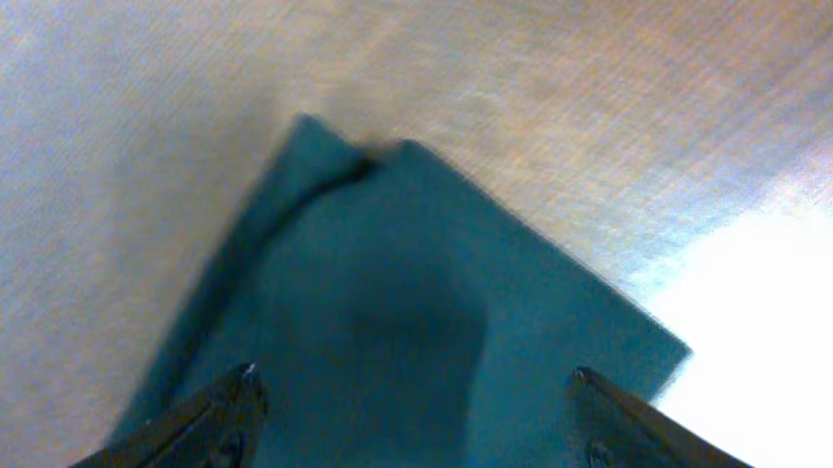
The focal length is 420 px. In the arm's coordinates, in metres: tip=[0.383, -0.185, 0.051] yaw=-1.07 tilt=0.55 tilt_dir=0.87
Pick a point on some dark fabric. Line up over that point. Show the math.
Dark fabric: pixel (418, 320)
Where the gripper would land: (449, 342)
Error right in the image: about -0.010 m
Error up in the image: about 0.008 m
Image right, in the arm's axes = (cos(yaw), sin(yaw)) = (cos(-1.07), sin(-1.07)) = (0.480, -0.877)
Image up, in the arm's axes = (-sin(yaw), cos(yaw)) = (0.877, 0.480)
Move = error right * image right + error up * image up = -0.010 * (0.480, -0.877) + 0.008 * (0.877, 0.480) = (0.002, 0.013) m
Target = tip + move = (0.383, -0.185) + (0.002, 0.013) = (0.385, -0.172) m
Distance to move = sqrt(0.002^2 + 0.013^2) = 0.013 m
Already lined up (within 0.02 m)? 0.013 < 0.02, so yes
